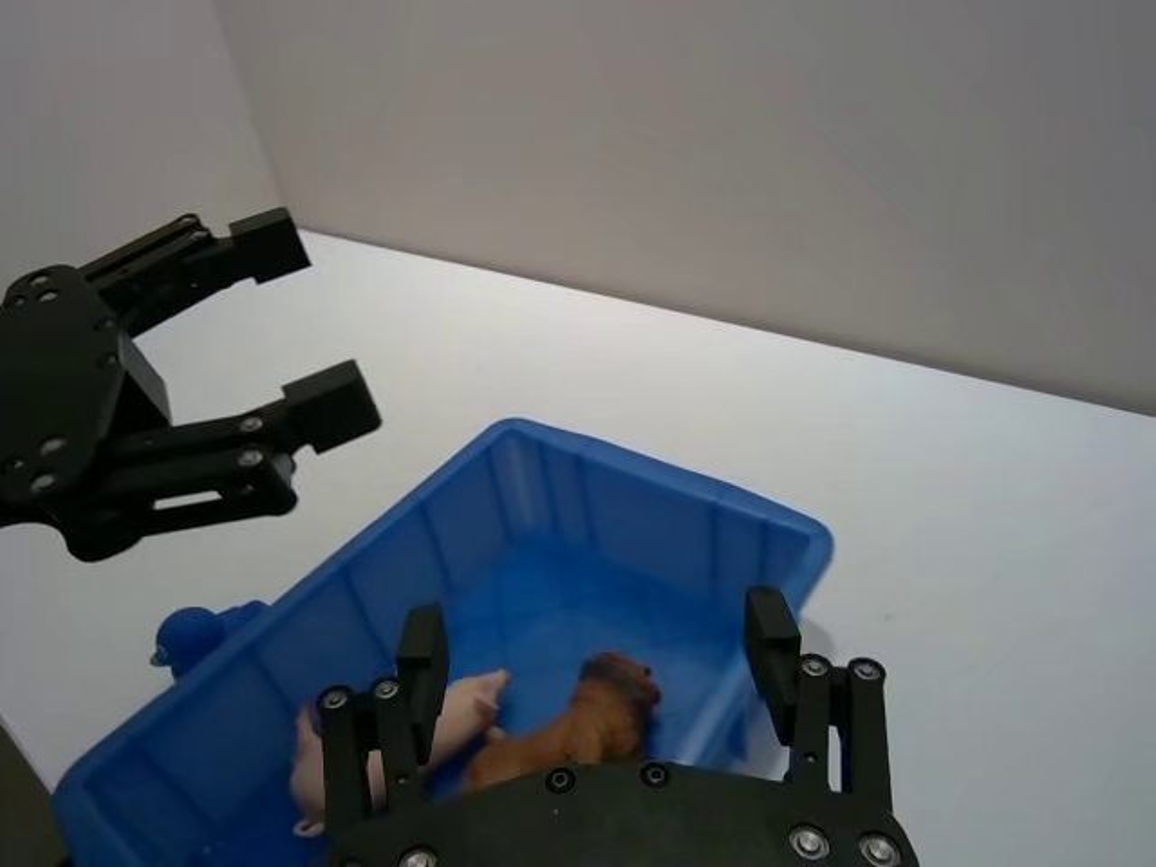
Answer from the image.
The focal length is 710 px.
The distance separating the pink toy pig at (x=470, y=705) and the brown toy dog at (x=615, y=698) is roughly sixty millimetres.
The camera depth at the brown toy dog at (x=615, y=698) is two hundred seventy-nine millimetres.
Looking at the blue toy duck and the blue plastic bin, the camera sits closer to the blue toy duck.
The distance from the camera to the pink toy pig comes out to two hundred ninety millimetres.
